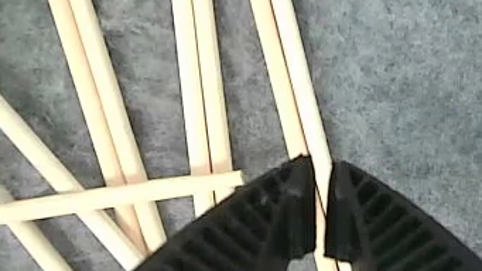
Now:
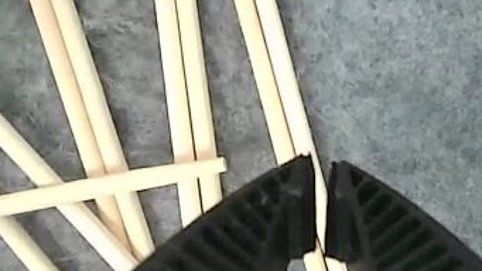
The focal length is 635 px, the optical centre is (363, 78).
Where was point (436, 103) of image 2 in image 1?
[450, 108]
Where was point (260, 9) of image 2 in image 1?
[277, 11]
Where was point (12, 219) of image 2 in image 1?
[29, 222]
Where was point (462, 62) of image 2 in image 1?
[477, 68]
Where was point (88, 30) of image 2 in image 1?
[105, 30]
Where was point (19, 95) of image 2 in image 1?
[35, 95]
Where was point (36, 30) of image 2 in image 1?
[53, 30]
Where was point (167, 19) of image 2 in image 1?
[184, 19]
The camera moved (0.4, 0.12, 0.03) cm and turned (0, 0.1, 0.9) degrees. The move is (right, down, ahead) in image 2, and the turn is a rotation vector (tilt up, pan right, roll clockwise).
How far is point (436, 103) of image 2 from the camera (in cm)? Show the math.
In image 1: (450, 108)
Lens distortion: small
With the camera's turn undone = (450, 108) rotated by (0, -0.1, -0.9) degrees = (449, 107)
Disparity in x = 449 - 436 = 13 px
Pixels from centre = 449 - 363 = 86 px
Depth = (focal length * move right - pixels from centre * move ahead) / disparity = (635 * 0.4 - 86 * 0.03) / 13 = (254 - 2.58) / 13 = 251.42 / 13 = 19.3 cm
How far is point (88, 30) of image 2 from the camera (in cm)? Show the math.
In image 1: (105, 30)
Lens distortion: small
With the camera's turn undone = (105, 30) rotated by (0, -0.1, -0.9) degrees = (103, 34)
Disparity in x = 103 - 88 = 15 px
Pixels from centre = 103 - 363 = -260 px
Depth = (focal length * move right - pixels from centre * move ahead) / disparity = (635 * 0.4 - (-260) * 0.03) / 15 = (254 - (-7.8)) / 15 = 261.8 / 15 = 17.5 cm
